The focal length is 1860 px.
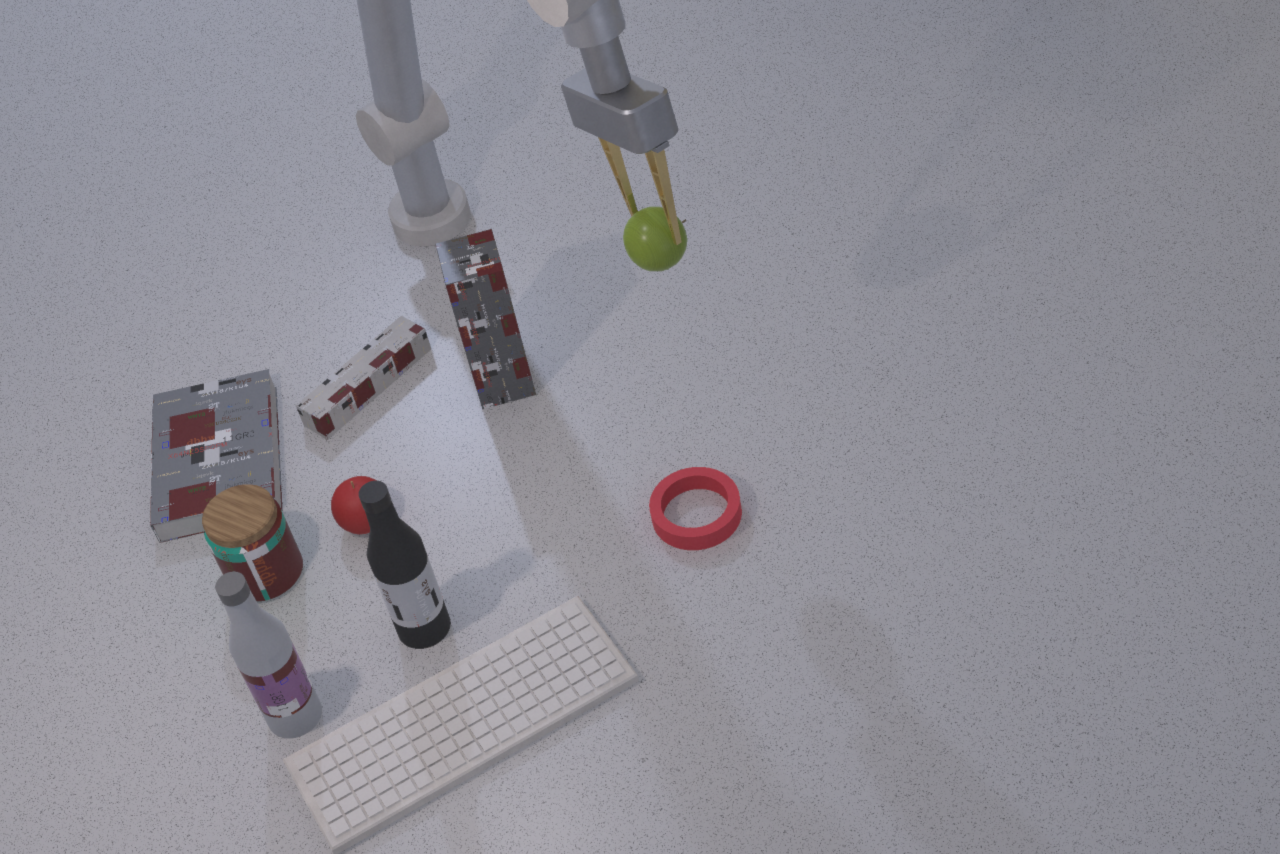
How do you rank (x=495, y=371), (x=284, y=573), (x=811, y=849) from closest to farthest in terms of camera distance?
(x=811, y=849)
(x=284, y=573)
(x=495, y=371)

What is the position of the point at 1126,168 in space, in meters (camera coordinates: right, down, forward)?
(0.625, -0.332, 2.387)

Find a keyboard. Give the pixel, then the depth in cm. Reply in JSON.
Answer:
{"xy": [457, 723], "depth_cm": 193.2}

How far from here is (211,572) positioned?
2.142m

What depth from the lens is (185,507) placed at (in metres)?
2.171

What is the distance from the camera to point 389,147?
234.7cm

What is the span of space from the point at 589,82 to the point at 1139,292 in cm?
75.3

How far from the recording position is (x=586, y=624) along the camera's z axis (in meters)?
1.995

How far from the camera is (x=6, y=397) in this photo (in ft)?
7.847

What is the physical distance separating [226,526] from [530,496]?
0.348m

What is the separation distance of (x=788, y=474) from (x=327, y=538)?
0.538 meters

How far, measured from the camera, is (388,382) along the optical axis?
230.2cm

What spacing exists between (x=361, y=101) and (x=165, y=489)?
772mm

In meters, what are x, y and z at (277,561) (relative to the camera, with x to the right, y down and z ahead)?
(-0.403, 0.149, 2.065)

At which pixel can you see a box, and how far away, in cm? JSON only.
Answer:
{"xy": [363, 377], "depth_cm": 226.9}

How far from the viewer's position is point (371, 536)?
1.916 m

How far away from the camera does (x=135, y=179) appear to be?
266.4cm

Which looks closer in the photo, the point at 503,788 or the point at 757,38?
the point at 503,788

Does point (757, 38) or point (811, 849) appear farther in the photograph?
point (757, 38)
